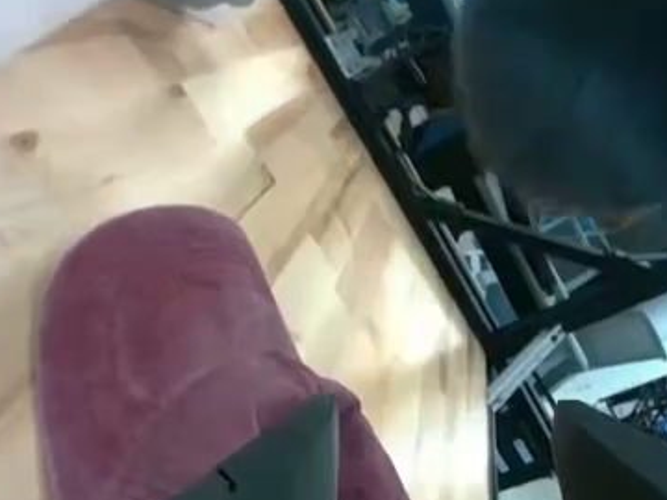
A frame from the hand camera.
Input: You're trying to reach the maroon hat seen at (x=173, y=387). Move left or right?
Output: left
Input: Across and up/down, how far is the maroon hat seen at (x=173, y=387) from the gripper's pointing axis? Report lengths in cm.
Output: 10.4cm left and 5.6cm down
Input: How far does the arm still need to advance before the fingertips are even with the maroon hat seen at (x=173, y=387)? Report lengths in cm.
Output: approx. 12.6cm
